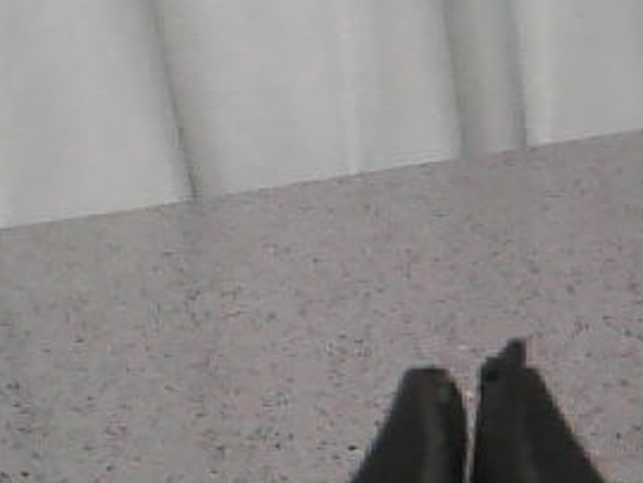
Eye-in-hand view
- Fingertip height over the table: 17.6 cm.
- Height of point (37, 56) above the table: 9.4 cm.
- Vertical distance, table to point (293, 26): 9.1 cm.
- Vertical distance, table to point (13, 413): 0.0 cm.
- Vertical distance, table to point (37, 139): 4.9 cm.
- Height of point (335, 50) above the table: 7.5 cm.
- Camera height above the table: 24.5 cm.
